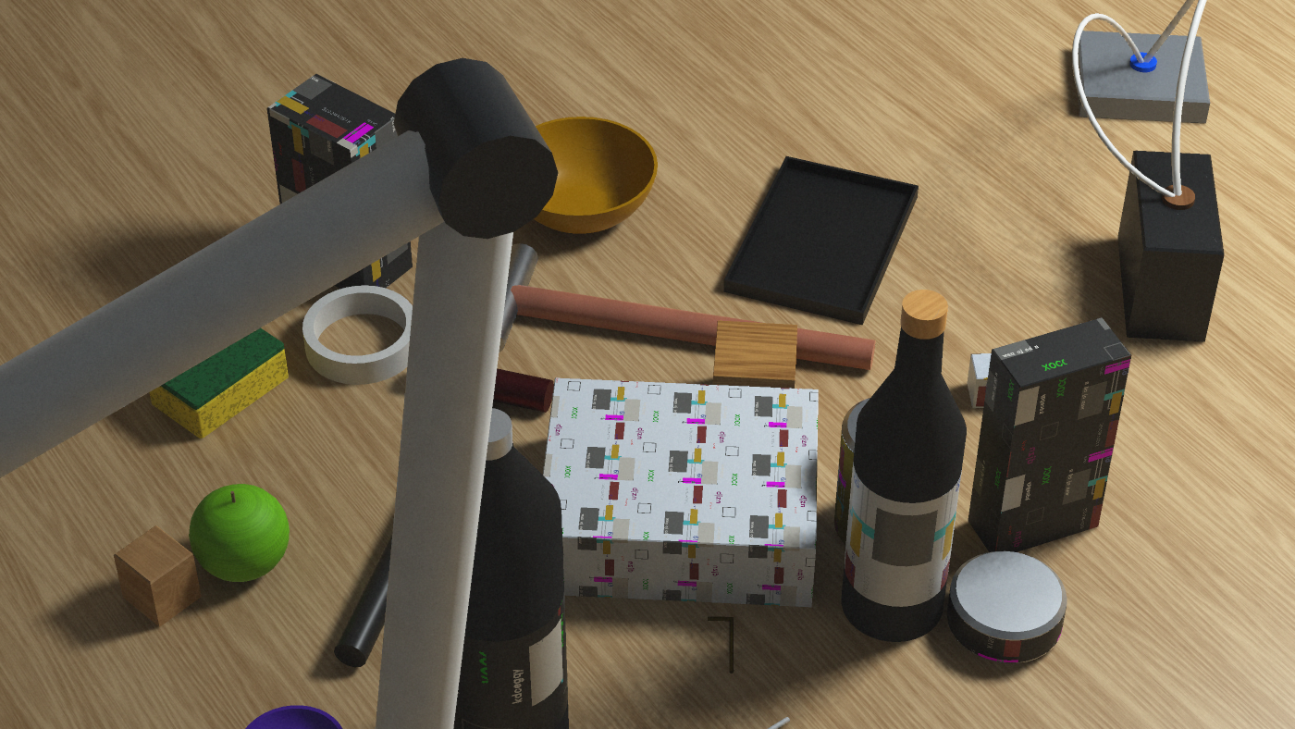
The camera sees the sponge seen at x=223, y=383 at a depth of 1.91 meters.
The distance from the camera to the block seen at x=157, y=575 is 1.75 meters.
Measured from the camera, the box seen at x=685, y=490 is 1.79 meters away.
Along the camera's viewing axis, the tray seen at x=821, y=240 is 2.09 meters out.
